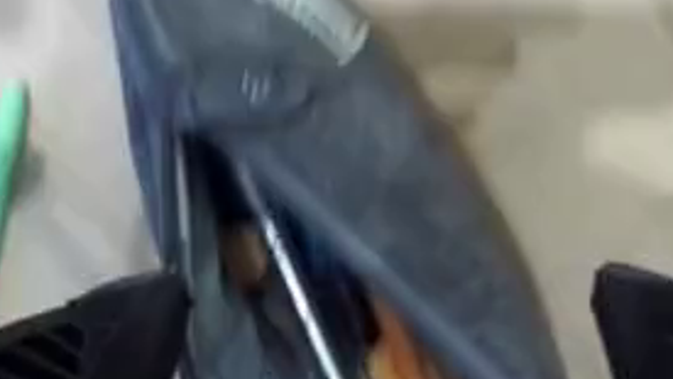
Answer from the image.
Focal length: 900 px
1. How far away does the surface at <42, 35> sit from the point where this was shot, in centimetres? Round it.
Its depth is about 35 cm.
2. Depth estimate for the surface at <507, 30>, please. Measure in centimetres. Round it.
Close to 33 cm.
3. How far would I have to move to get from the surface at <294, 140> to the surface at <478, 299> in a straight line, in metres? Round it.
0.08 m
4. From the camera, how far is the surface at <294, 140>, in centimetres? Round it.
Estimated at 25 cm.
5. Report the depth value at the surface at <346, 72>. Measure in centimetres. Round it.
It's 28 cm away.
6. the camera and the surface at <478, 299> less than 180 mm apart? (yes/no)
No.
